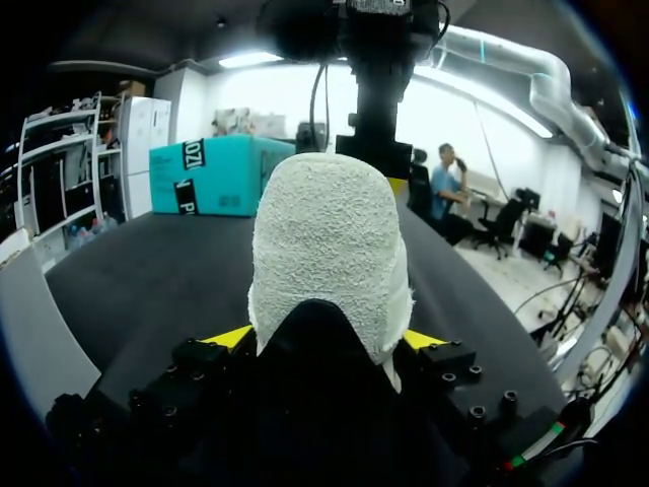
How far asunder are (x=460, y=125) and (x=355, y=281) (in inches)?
149.80

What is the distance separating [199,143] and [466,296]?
0.50m

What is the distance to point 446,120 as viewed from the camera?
251.2 cm

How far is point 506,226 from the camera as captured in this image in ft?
7.29

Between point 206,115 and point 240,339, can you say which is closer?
point 240,339

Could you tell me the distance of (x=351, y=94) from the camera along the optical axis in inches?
99.67

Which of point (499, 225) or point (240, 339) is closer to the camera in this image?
point (240, 339)

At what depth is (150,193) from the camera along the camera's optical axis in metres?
0.37

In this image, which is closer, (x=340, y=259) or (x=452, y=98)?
(x=340, y=259)

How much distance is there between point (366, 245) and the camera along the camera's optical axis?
79 mm

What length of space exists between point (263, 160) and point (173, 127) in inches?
128.10

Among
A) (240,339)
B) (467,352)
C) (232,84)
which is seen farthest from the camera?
(232,84)

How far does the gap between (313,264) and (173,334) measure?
131 millimetres

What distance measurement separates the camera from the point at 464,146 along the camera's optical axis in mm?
2639

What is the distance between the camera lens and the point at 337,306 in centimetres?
7.7

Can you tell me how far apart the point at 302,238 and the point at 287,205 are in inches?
0.55

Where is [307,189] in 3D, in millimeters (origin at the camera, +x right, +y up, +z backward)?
(-7, 22, -77)

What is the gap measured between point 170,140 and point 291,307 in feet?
11.84

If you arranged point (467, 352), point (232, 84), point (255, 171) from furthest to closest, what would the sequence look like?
point (232, 84) > point (255, 171) > point (467, 352)

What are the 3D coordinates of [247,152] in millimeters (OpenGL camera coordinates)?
(-140, 173, -338)

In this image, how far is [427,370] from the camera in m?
0.06

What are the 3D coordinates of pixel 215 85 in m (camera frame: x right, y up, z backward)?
(-1.927, 2.852, -2.529)

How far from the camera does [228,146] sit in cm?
33.1
